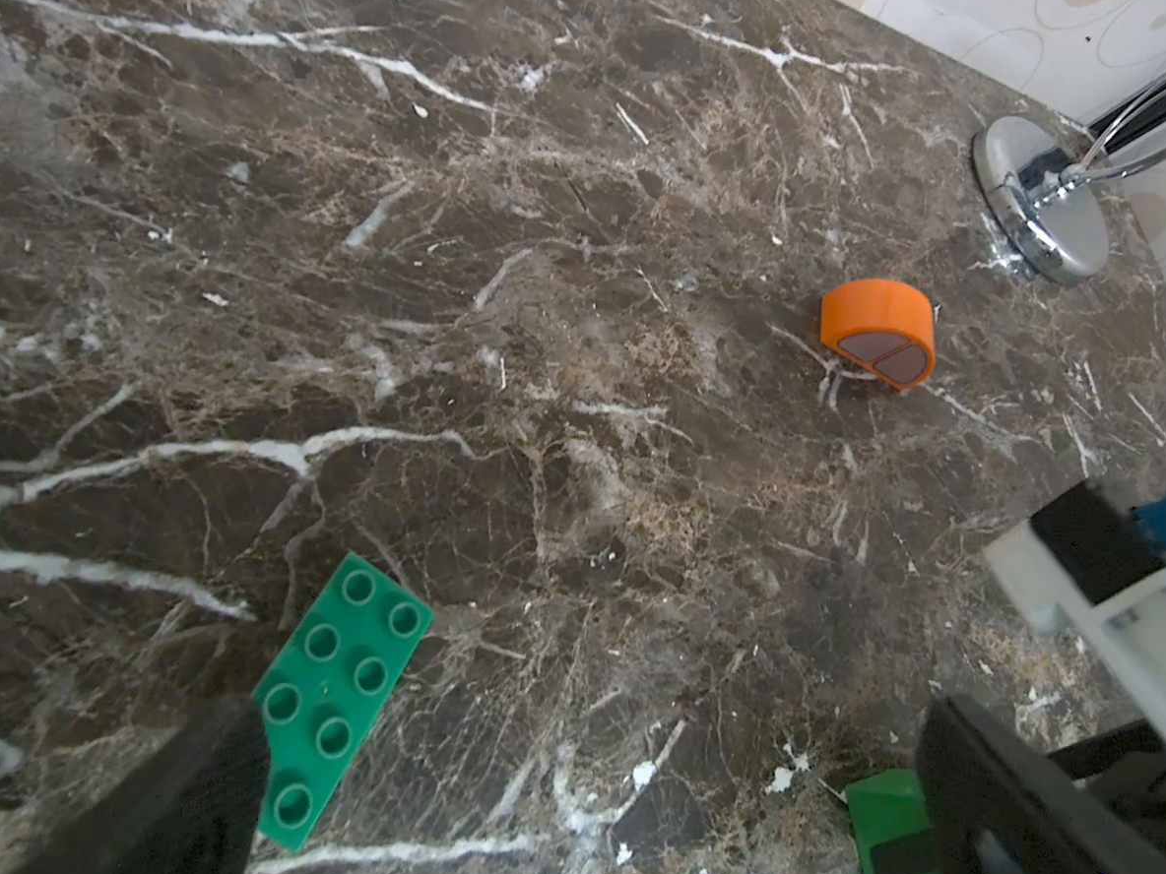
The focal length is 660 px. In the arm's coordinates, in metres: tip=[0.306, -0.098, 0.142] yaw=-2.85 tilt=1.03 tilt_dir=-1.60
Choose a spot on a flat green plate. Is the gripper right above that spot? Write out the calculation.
Flat green plate: at (340, 695)
Where the gripper would land: (381, 732)
Error right in the image ≈ -0.017 m
Error up in the image ≈ 0.009 m
Image right, in the arm's axes = (cos(yaw), sin(yaw)) = (cos(-2.85), sin(-2.85)) = (-0.958, -0.287)
Image up, in the arm's axes = (-sin(yaw), cos(yaw)) = (0.287, -0.958)
Move = error right × image right + error up × image up = -0.017 × (-0.958, -0.287) + 0.009 × (0.287, -0.958) = (0.019, -0.004) m
Target = tip + move = (0.306, -0.098) + (0.019, -0.004) = (0.325, -0.102) m
Distance to move = √(0.019² + (-0.004)²) = 0.019 m
Lined up (within 0.02 m)? 0.019 < 0.02, so yes
